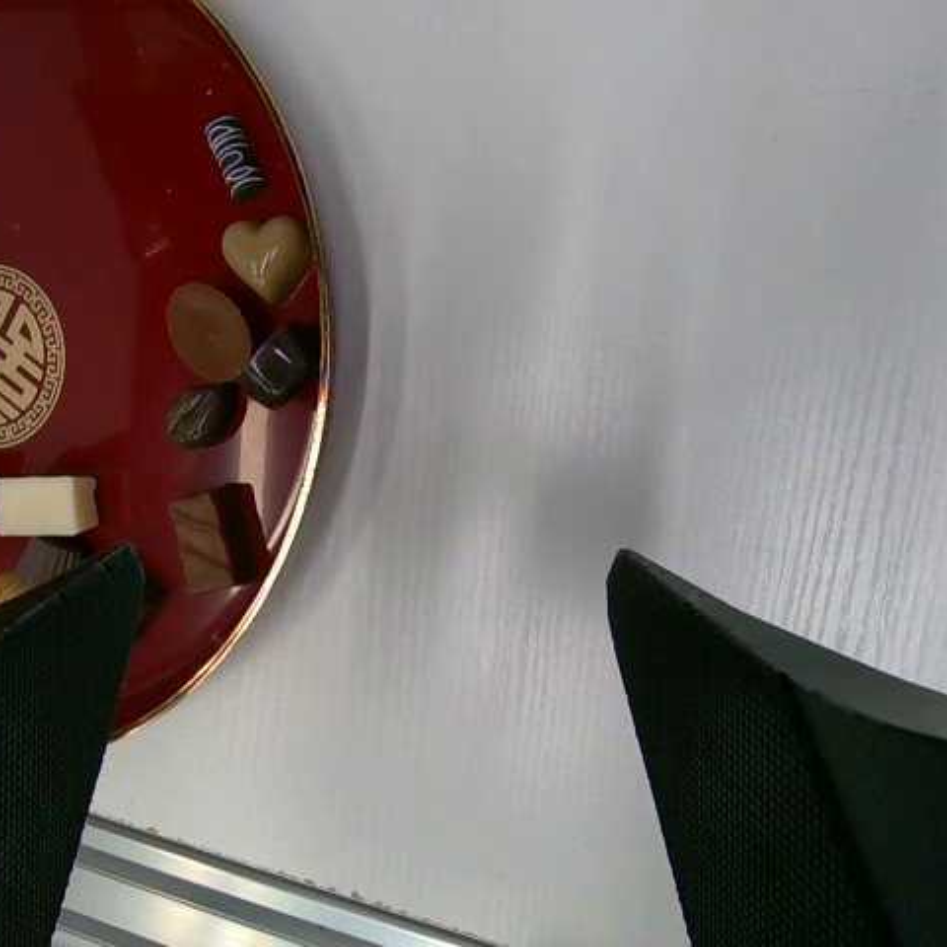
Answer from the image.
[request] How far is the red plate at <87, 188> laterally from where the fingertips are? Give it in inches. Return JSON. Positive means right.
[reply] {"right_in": -4.2}
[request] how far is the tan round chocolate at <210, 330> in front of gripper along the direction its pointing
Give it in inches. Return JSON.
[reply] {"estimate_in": 4.4}
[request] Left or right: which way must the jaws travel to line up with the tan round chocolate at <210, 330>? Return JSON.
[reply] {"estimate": "left"}
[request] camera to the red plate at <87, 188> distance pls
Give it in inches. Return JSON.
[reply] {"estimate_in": 10.9}
